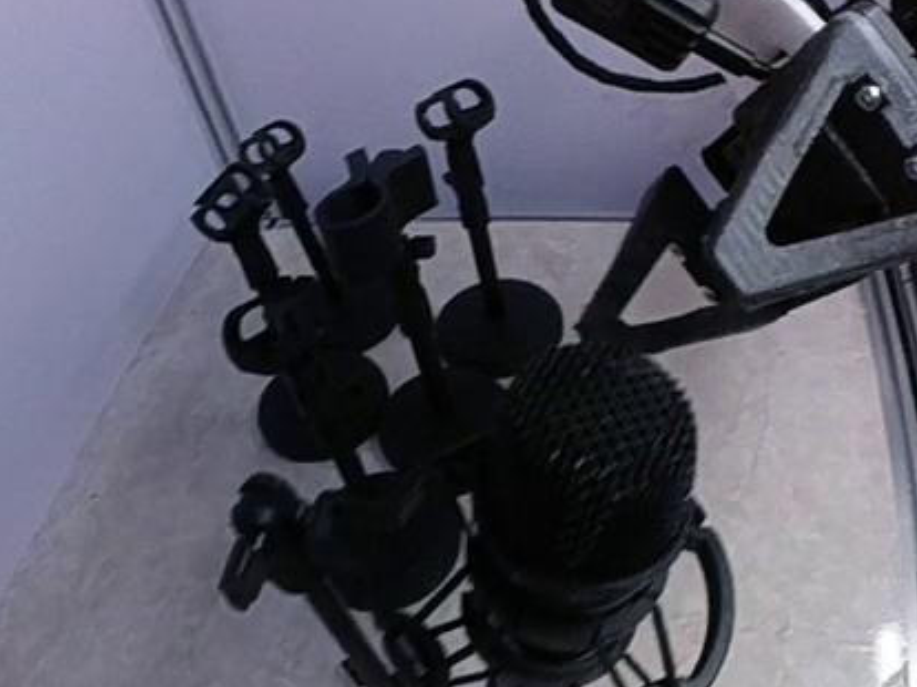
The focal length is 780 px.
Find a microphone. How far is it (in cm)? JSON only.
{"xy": [581, 488], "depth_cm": 14.3}
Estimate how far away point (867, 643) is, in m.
0.436
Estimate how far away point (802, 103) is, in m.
0.158
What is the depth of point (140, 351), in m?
0.778
